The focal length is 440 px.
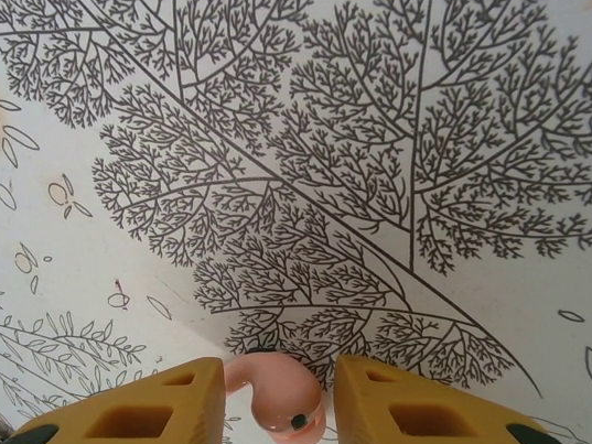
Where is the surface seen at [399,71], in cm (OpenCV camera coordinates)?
(1.6, -2.3, 6.6)

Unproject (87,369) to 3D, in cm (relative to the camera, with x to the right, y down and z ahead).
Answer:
(-6.0, 4.3, 12.2)

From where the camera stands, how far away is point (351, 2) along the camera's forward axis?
64 millimetres

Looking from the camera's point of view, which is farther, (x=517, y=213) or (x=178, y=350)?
(x=178, y=350)

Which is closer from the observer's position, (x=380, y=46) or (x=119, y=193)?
(x=380, y=46)

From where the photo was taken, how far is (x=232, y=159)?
8.1 centimetres

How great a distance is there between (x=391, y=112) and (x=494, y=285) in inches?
1.35

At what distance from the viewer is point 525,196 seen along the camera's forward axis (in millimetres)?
68

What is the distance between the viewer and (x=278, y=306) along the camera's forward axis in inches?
3.60

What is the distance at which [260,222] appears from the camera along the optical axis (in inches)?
3.32

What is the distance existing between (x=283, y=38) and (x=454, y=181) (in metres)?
0.036

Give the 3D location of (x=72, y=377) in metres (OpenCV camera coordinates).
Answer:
(-0.067, 0.047, 0.126)

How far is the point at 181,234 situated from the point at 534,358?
0.234 feet

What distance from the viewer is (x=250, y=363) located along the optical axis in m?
0.095

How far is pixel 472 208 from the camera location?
71 millimetres

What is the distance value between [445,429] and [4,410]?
0.496 ft

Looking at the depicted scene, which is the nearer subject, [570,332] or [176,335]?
[570,332]

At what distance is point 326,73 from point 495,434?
0.059 m

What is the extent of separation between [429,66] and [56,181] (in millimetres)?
82

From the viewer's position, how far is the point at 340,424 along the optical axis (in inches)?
3.49

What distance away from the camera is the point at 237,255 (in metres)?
0.089
